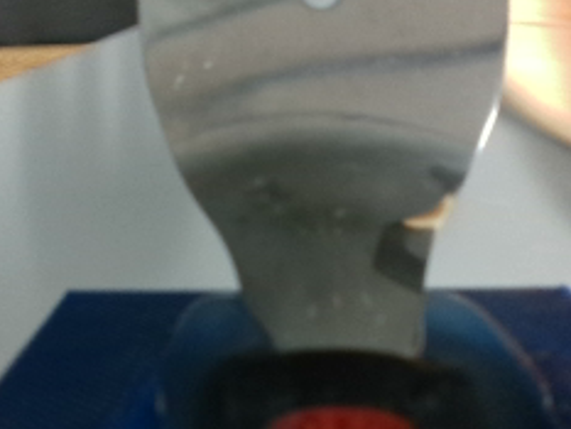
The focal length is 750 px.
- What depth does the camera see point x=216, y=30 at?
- About 8.9 cm from the camera.
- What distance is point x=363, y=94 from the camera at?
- Close to 8.9 cm.
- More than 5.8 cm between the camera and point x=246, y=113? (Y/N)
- Y
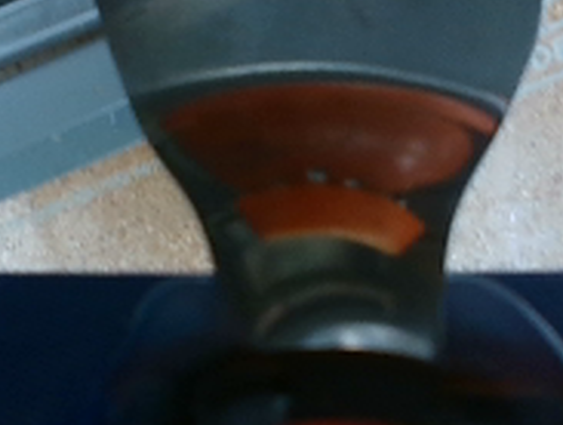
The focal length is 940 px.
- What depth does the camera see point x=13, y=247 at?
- About 25.9 cm from the camera.
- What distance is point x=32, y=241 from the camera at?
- Close to 25.9 cm.
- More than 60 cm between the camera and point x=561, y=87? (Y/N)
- N
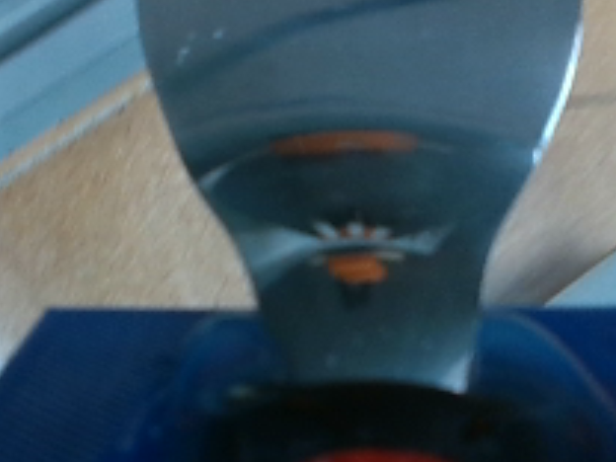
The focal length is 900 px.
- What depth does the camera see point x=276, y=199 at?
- About 9.1 cm from the camera.
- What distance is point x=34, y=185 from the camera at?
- Close to 33.5 cm.
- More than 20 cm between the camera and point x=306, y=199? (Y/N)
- N
